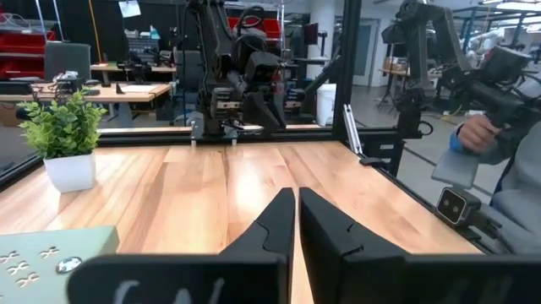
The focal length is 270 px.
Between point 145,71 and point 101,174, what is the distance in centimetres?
292.2

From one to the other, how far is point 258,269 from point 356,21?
812 mm

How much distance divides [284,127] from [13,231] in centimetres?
42.2

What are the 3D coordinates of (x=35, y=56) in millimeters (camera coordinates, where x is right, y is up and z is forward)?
(-3185, 1328, 3644)

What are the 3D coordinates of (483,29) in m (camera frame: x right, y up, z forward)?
(2.781, 1.645, 3.565)

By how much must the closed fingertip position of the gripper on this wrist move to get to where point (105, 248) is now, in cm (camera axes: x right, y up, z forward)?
(-9.4, -2.8, 2.7)

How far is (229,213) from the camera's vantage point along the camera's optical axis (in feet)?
1.452

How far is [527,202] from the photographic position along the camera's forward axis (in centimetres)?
70.3

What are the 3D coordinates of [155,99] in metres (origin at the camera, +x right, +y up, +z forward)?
(-0.940, 0.444, 2.180)

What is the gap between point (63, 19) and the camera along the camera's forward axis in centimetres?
372.9

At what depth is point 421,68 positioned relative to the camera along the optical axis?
785 millimetres

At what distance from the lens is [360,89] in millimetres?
4181

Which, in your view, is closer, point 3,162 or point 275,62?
point 275,62

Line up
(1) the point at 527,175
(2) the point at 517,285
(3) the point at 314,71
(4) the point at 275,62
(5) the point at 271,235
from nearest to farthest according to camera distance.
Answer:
(2) the point at 517,285
(5) the point at 271,235
(4) the point at 275,62
(1) the point at 527,175
(3) the point at 314,71

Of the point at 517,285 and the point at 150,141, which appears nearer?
the point at 517,285

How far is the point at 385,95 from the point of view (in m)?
4.071

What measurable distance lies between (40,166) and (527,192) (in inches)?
46.52

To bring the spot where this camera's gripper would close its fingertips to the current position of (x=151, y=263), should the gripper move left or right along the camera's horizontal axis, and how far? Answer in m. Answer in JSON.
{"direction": "left", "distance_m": 0.026}

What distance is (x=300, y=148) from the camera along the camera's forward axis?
747 mm

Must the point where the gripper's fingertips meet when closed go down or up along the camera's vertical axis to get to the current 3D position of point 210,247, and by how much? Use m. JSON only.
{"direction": "down", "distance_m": 0.105}

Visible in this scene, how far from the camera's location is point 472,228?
1.350ft

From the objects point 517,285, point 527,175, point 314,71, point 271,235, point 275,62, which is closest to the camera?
point 517,285

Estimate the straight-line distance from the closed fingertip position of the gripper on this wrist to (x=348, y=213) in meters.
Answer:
0.371

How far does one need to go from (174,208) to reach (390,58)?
4.347 metres

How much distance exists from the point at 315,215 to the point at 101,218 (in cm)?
44.4

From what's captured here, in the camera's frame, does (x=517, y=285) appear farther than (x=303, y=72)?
No

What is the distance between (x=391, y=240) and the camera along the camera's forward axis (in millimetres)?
391
